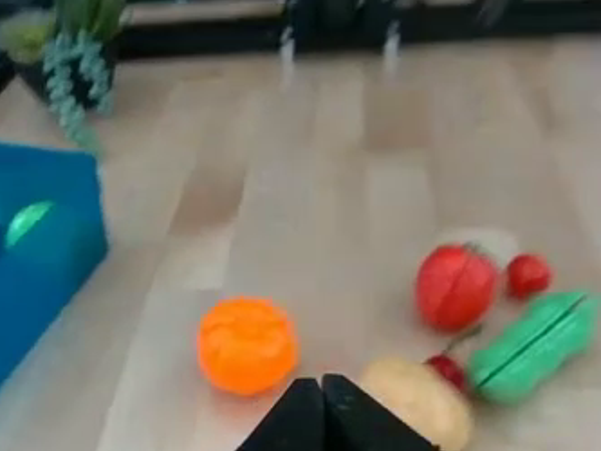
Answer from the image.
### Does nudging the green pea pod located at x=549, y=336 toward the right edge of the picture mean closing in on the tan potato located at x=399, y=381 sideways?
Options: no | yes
no

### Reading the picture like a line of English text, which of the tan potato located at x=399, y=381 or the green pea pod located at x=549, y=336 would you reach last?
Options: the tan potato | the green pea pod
the green pea pod

